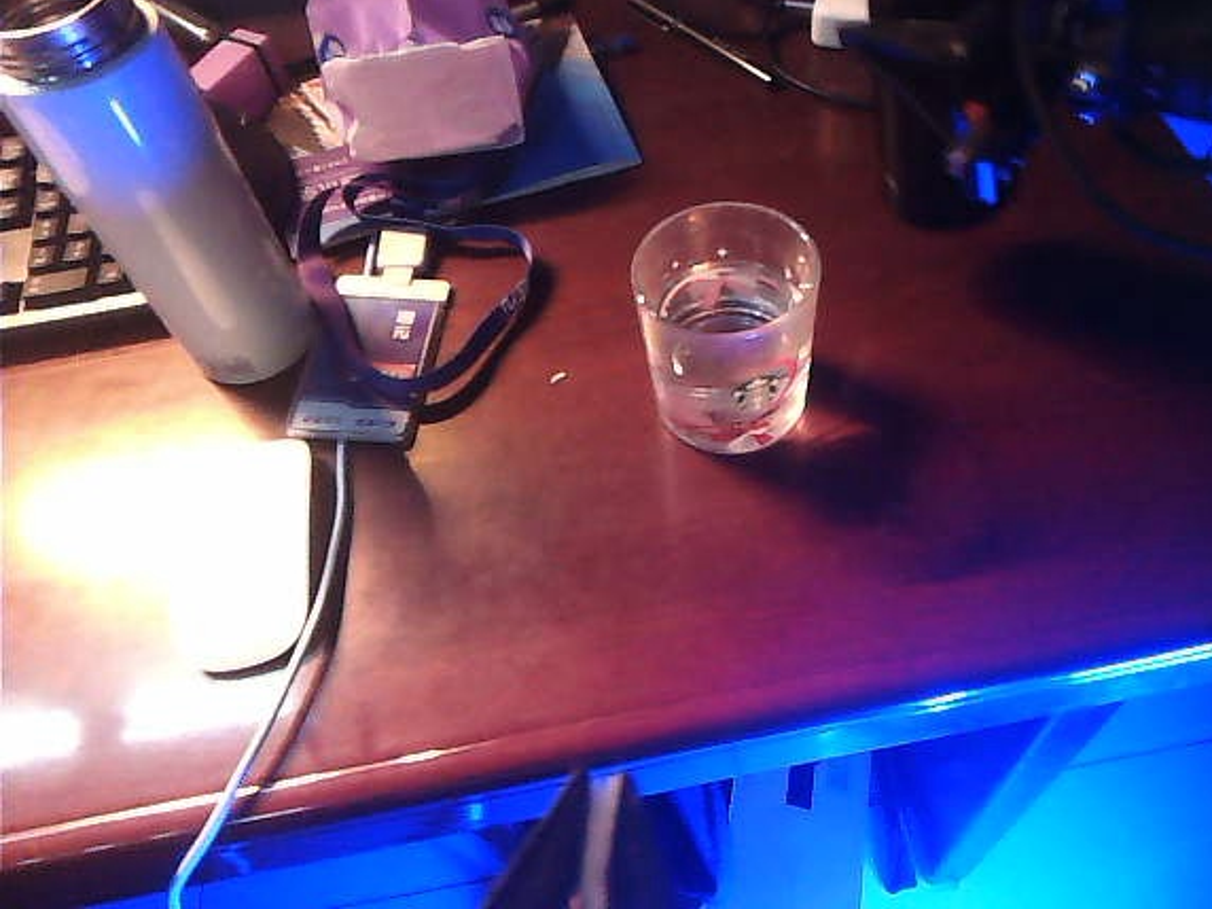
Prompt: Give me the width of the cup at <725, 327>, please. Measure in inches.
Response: 2.8 in or so.

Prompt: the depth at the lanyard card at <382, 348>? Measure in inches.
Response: It's about 19.3 in away.

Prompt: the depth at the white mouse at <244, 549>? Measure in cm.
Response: It's 42.4 cm away.

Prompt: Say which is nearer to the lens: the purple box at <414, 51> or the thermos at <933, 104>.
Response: That would be the thermos.

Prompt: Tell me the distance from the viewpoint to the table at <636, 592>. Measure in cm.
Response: 41.1 cm, roughly.

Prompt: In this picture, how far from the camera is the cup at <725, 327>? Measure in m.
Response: 0.415 m, roughly.

